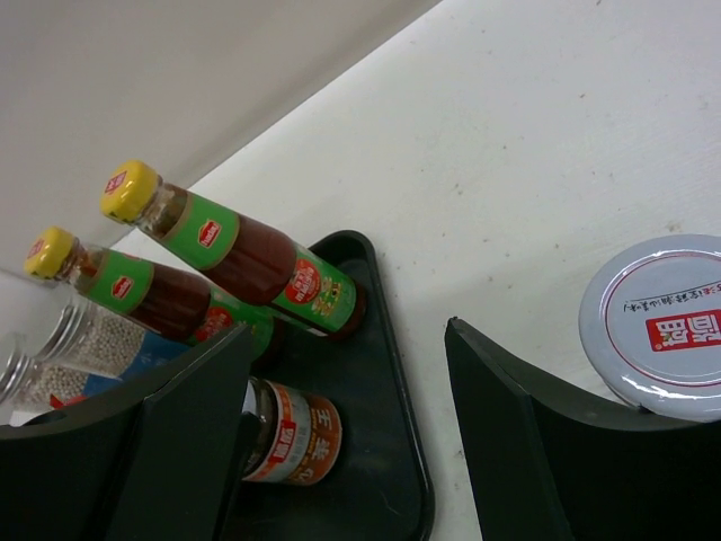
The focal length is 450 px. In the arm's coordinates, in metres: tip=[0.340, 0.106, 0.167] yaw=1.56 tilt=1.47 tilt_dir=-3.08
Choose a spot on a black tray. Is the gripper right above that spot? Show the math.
Black tray: at (376, 493)
Where the gripper would land: (510, 420)
Error right in the picture ≈ -0.093 m
Error up in the picture ≈ -0.030 m
Picture right, in the arm's axes = (cos(yaw), sin(yaw)) = (cos(1.56), sin(1.56)) = (0.011, 1.000)
Picture up, in the arm's axes = (-sin(yaw), cos(yaw)) = (-1.000, 0.011)
Move = error right × picture right + error up × picture up = -0.093 × (0.011, 1.000) + (-0.030) × (-1.000, 0.011) = (0.029, -0.093) m
Target = tip + move = (0.340, 0.106) + (0.029, -0.093) = (0.369, 0.013) m
Distance to move = √(0.029² + (-0.093)²) = 0.097 m
Lined up (within 0.02 m)? 0.097 ≥ 0.02, so no
